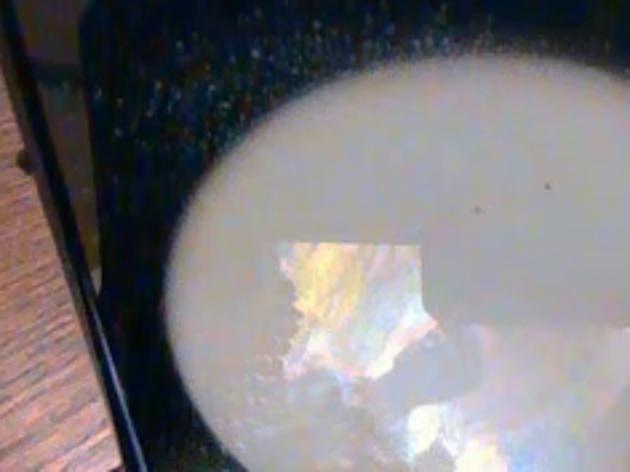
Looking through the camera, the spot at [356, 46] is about 66 millimeters away.
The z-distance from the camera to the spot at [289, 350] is 80 millimeters.
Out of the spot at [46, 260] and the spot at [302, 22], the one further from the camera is the spot at [46, 260].
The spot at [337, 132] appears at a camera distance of 70 millimeters.
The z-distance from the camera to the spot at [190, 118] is 72 millimeters.
